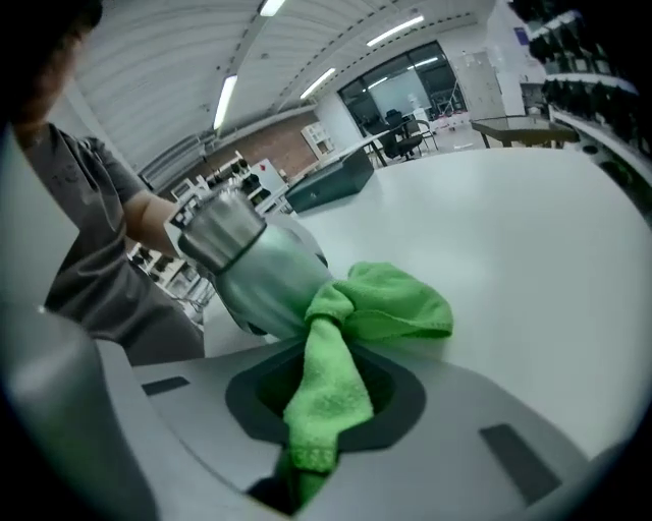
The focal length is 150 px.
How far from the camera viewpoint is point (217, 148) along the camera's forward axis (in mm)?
2661

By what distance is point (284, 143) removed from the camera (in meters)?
3.891

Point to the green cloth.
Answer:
(382, 306)

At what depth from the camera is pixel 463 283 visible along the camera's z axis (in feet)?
0.340

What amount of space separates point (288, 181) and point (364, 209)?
4.461 metres

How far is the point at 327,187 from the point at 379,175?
13.8cm

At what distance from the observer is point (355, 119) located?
160.73 inches

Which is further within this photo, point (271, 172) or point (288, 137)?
point (288, 137)

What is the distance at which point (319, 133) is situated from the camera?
441.6 cm

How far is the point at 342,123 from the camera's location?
14.060 feet

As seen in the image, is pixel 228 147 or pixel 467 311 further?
pixel 228 147

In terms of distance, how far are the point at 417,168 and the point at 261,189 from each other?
3.698 metres

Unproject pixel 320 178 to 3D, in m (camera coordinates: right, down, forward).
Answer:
(-0.025, -0.203, 0.355)

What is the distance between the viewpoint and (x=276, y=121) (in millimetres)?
3590

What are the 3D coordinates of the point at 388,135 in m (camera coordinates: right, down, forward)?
(0.832, -1.782, 1.769)

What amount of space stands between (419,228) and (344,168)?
0.735 ft

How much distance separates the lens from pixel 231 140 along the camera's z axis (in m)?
2.835
